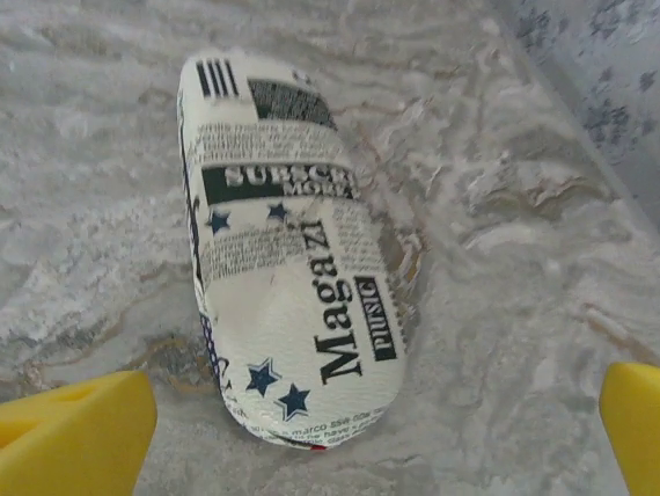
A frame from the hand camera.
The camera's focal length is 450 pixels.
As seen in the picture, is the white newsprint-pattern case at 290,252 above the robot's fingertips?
Yes.
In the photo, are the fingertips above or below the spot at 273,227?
Below.
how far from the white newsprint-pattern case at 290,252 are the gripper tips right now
5.8cm.
